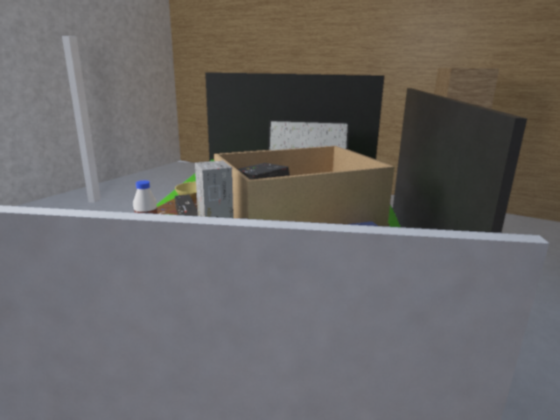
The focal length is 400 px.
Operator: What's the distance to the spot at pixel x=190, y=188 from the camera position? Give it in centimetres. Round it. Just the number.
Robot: 133
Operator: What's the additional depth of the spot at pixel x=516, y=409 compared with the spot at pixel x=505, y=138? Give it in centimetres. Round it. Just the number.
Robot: 92
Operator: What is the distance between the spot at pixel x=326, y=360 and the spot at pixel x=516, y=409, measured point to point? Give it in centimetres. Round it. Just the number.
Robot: 163
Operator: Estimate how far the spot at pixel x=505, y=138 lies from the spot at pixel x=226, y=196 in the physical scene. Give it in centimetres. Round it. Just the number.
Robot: 56
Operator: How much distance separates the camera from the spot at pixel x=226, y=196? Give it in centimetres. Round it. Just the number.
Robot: 88
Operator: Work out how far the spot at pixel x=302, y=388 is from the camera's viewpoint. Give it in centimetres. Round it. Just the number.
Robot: 50
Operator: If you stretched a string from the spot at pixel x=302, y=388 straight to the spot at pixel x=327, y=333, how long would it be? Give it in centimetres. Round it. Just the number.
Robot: 9
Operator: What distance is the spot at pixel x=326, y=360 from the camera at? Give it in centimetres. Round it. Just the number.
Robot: 48
